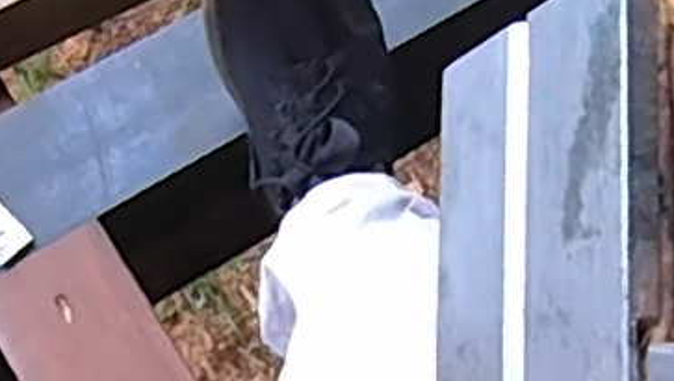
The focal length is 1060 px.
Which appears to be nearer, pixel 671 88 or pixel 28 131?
pixel 671 88

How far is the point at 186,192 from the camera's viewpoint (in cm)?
88.4

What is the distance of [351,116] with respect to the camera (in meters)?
0.661

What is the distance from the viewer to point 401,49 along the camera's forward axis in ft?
2.309

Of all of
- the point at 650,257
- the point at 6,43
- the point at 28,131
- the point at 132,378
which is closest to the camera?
the point at 650,257

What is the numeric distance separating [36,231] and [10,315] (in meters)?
0.055

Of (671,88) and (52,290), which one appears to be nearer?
(671,88)

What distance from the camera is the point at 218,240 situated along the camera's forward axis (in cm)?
89.3

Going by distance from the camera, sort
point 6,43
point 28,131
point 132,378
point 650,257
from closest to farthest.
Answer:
point 650,257 → point 132,378 → point 28,131 → point 6,43

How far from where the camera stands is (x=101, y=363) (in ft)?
2.086

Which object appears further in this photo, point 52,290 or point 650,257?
point 52,290

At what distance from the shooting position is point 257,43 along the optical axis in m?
0.634

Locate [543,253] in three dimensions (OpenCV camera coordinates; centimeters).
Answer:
(3.9, 1.2, 20.0)

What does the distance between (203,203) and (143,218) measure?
0.052 m

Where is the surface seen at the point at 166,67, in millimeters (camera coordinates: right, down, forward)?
(-117, -84, 723)

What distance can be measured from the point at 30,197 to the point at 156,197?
21.0cm

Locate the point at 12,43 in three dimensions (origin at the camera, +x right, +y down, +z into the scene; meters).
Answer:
(-0.260, -0.117, 0.845)

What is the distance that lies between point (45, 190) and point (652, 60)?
0.549m

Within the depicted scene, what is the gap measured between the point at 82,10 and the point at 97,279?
0.295 metres

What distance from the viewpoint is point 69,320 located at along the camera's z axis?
64.5 cm

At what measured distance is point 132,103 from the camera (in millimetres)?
710

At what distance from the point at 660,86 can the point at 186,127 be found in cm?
54.2

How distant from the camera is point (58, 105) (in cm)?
70.6
